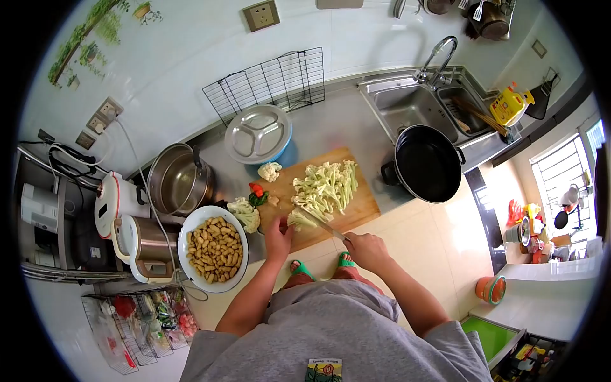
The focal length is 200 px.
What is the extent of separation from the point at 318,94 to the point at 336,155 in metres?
0.27

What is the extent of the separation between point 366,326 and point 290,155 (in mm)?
601

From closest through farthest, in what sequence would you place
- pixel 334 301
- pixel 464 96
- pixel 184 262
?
pixel 334 301, pixel 184 262, pixel 464 96

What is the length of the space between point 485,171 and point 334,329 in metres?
2.16

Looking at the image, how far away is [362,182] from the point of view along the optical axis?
0.60 metres

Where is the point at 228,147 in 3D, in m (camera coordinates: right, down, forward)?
(-0.266, -0.145, 0.580)

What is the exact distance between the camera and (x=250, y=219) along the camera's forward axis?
55.3 centimetres

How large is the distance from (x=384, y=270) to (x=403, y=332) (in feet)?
0.53

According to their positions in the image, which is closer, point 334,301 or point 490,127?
point 334,301

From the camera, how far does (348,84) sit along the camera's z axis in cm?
73.5

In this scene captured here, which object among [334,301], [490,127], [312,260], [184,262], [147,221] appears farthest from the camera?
[312,260]

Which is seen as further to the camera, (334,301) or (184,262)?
(184,262)

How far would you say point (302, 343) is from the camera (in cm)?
21.3

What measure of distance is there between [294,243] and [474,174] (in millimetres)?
1767

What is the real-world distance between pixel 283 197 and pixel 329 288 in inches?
12.26

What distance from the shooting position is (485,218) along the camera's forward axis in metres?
1.21

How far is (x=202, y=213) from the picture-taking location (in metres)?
0.56

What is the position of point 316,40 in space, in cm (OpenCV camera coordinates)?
(1.6, -48.0, 48.1)

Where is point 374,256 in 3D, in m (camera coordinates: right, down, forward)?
(0.135, 0.138, 0.391)

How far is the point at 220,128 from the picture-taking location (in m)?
0.71

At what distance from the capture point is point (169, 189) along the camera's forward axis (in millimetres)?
612

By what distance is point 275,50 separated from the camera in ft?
1.55
